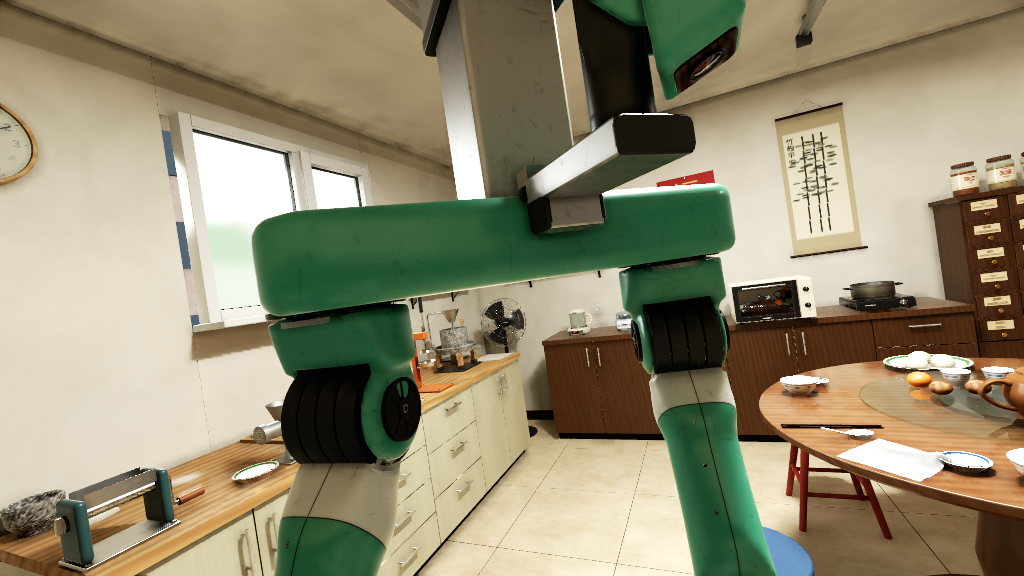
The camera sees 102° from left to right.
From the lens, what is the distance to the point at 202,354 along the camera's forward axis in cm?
181.9

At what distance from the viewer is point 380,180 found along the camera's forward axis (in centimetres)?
303.6

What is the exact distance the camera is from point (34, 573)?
3.551 ft

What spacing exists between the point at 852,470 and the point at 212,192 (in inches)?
101.03

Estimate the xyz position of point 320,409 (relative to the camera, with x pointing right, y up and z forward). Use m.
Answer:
(-0.163, -0.103, 0.355)

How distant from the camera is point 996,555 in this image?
3.876ft

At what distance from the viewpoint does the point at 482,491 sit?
2500 mm

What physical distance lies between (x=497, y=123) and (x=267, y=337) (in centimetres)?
211.9

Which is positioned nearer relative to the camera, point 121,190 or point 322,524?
point 322,524

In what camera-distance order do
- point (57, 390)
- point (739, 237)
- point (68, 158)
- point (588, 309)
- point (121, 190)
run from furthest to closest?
point (588, 309) > point (739, 237) > point (121, 190) > point (68, 158) > point (57, 390)

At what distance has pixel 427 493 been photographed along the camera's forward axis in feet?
6.700

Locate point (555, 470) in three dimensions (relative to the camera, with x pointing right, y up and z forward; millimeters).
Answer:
(298, -1248, 2854)

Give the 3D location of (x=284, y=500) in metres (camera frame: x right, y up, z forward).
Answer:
(-0.754, -0.704, 1.383)

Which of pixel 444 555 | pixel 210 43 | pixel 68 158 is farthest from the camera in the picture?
pixel 444 555

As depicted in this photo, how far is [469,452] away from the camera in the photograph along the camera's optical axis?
2.428 meters

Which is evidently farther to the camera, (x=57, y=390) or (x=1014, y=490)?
(x=57, y=390)

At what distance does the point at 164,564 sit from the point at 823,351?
323.5 centimetres

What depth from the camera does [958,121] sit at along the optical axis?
8.689 ft

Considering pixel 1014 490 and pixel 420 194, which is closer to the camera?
pixel 1014 490

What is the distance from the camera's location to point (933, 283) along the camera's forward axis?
274.9cm

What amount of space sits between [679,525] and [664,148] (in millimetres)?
2324

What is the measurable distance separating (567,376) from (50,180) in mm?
2945

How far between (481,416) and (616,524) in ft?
3.132
